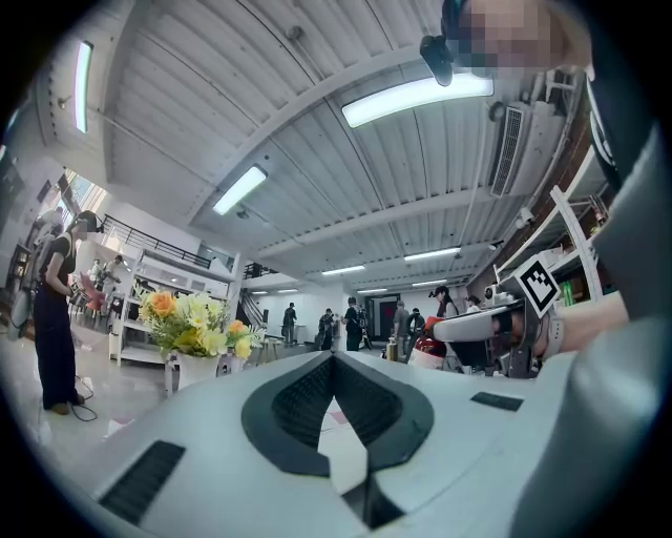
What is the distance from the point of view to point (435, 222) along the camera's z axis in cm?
273.1

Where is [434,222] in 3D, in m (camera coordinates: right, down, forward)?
(1.898, -0.889, 2.748)

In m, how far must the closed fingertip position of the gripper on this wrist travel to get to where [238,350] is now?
0.243

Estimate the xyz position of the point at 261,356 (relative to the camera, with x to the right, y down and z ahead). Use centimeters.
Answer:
(-156.5, 186.7, 288.8)

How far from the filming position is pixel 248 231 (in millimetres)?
3244

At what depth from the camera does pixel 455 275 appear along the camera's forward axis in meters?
4.301

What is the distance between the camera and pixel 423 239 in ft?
10.943

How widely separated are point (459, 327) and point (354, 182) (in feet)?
7.505

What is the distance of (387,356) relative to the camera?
175.6cm

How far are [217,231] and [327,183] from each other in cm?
290.3

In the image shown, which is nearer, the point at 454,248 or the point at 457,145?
the point at 457,145

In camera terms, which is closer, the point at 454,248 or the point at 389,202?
the point at 389,202

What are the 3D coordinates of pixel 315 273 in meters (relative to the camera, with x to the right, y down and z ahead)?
(-0.665, 0.188, 4.924)

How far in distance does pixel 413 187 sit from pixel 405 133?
85.8 centimetres

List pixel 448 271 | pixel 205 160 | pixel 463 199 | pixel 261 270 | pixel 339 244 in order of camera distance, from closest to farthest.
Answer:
pixel 205 160 < pixel 463 199 < pixel 339 244 < pixel 448 271 < pixel 261 270

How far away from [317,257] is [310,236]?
1.303 meters

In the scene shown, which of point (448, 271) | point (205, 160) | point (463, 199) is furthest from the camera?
point (448, 271)

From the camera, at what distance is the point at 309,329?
4670 mm

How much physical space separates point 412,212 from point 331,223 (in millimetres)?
1461

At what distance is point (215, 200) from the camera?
222.5cm

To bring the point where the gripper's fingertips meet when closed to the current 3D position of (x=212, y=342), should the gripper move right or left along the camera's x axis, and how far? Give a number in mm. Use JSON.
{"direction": "left", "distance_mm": 211}

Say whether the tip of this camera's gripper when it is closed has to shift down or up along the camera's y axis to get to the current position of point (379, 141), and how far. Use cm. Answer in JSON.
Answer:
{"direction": "up", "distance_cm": 146.7}

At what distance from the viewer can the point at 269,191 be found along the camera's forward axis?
2.204 m

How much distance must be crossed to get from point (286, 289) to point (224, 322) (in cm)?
525.8

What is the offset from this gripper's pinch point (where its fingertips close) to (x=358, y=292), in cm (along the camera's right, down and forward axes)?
(68.3, 73.7, 483.8)

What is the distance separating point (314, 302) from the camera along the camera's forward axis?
4849 mm
